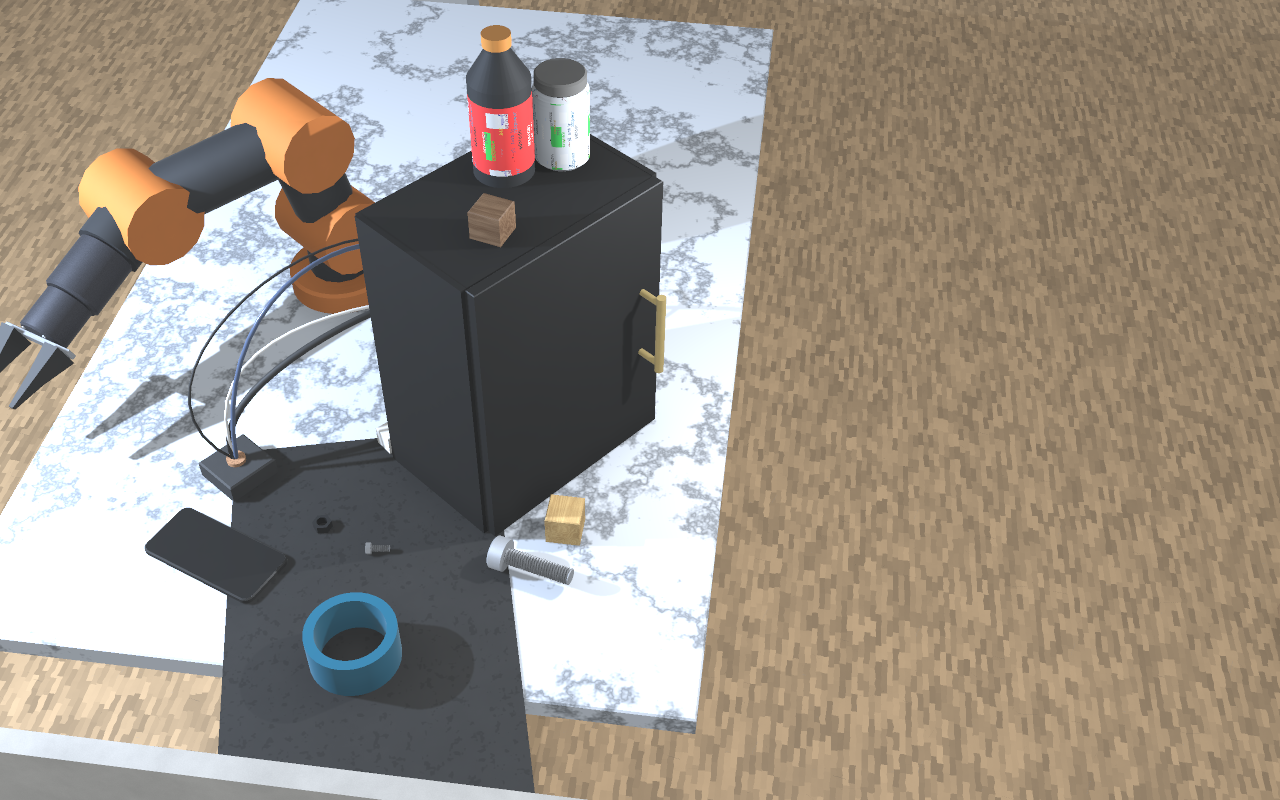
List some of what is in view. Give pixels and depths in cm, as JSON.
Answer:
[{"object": "cube", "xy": [565, 520], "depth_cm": 159.1}, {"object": "phone", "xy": [216, 555], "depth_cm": 158.6}]

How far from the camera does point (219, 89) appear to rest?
3.528 metres

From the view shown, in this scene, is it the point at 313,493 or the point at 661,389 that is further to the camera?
the point at 661,389

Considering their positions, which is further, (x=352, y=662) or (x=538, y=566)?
(x=538, y=566)

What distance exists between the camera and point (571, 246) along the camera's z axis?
56.43 inches

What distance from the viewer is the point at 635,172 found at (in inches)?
59.22

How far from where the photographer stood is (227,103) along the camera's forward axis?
11.435ft

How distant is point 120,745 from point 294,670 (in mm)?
446

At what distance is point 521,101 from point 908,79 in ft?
7.881

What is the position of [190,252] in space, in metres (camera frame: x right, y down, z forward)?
(-0.632, -0.208, 1.974)

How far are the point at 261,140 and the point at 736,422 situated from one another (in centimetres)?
128.7

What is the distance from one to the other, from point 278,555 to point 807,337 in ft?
5.130

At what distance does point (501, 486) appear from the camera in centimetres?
157.3

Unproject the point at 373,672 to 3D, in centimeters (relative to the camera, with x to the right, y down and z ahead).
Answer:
(-27.6, 28.2, 145.3)

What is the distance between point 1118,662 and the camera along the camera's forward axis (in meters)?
2.366

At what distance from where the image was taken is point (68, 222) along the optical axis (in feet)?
10.317

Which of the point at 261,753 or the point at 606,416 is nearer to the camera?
the point at 261,753

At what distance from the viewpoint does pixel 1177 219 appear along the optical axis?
10.575 feet
